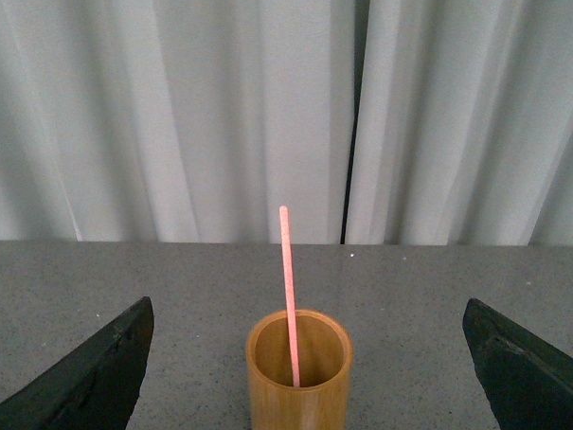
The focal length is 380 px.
> How far is the fingertip position from the single pinkish-red chopstick at (x=289, y=290)?
20.8 centimetres
